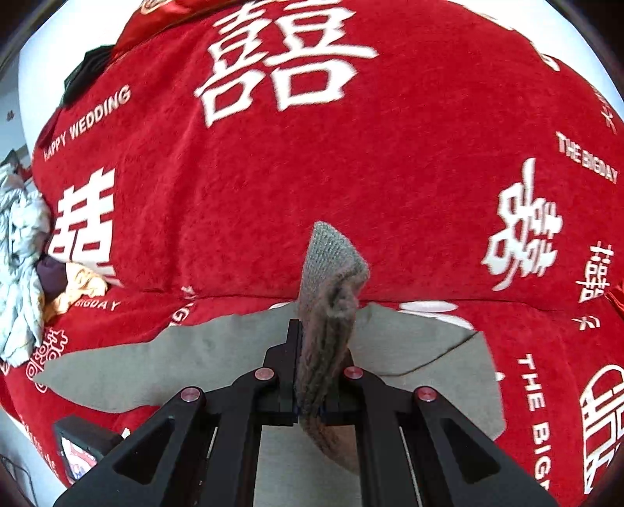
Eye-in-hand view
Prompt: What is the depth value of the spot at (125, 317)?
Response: Estimated at 38.9 centimetres.

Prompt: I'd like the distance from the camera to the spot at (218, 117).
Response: It's roughly 25.9 centimetres from the lens.

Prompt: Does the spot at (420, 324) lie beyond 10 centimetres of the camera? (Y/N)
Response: Y

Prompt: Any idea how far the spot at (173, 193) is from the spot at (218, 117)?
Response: That's roughly 13.1 centimetres.

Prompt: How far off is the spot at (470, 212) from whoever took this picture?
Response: Close to 25.0 centimetres.

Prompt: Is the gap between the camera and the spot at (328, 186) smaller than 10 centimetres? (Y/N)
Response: N

